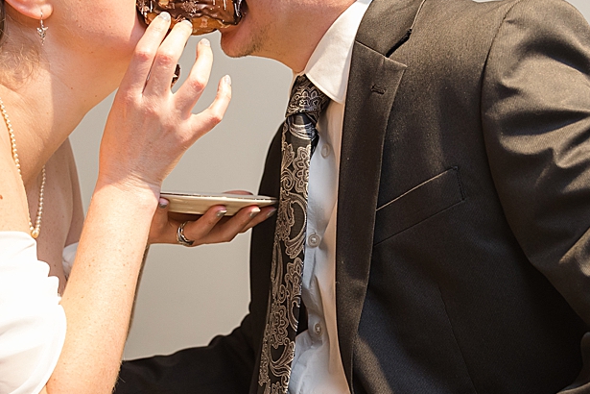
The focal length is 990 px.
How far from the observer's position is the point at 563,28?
146cm

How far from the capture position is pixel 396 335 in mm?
1519

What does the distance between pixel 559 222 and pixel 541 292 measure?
0.55 feet

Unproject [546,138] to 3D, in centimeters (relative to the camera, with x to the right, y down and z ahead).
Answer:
(33, -8, 135)

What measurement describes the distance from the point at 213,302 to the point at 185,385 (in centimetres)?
131

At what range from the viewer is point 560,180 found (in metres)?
1.33

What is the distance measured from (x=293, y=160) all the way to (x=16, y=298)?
559 millimetres

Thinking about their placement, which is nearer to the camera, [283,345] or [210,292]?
[283,345]

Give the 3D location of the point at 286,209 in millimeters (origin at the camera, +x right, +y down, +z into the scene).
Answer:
(-15, 20, 1628)

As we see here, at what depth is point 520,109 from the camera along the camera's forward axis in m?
1.37

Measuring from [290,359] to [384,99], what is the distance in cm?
45

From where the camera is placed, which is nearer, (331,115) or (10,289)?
(10,289)

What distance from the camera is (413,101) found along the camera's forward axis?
1492 mm

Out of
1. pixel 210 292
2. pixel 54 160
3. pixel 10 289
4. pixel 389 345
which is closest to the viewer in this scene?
pixel 10 289

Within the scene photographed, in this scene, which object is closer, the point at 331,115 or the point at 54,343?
the point at 54,343

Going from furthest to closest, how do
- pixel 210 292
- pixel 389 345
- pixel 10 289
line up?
pixel 210 292 > pixel 389 345 > pixel 10 289

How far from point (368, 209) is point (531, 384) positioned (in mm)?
357

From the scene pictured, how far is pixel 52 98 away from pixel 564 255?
850mm

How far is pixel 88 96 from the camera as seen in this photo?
5.50 feet

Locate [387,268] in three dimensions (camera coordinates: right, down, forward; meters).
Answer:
(0.14, 0.11, 1.52)

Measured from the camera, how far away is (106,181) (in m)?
1.46

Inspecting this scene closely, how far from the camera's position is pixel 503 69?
140 cm

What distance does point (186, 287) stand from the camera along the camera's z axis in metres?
3.24
